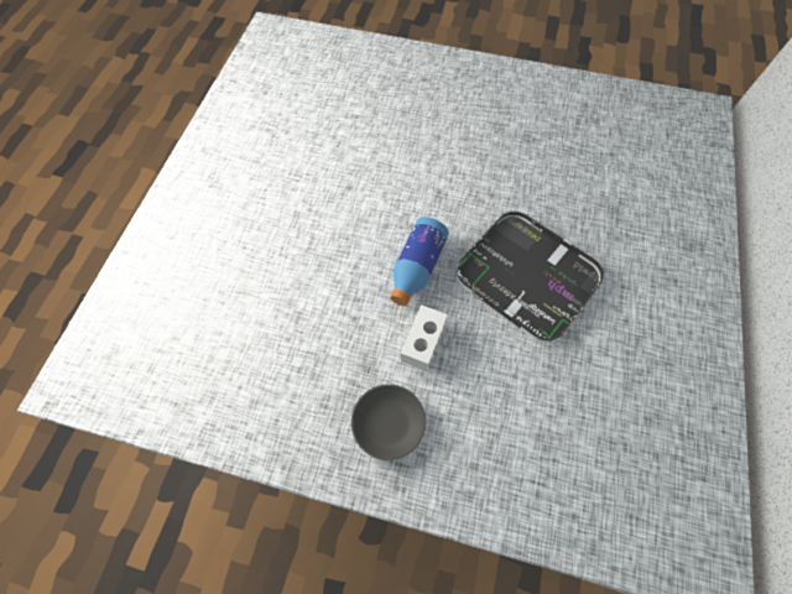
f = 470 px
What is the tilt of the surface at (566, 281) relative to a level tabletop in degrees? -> 0°
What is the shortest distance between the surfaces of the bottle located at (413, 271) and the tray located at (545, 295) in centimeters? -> 3.4 centimeters
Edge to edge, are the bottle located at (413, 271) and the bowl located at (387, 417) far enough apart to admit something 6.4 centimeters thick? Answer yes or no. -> Yes
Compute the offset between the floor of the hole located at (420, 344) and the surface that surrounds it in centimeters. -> 2.5 centimeters
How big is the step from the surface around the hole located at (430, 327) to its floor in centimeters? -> 2.8 centimeters
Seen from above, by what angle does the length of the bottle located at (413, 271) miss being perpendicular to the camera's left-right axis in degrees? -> 23°
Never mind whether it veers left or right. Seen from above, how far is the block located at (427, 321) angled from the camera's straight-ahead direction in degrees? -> 22°
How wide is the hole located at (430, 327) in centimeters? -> 2.1 centimeters
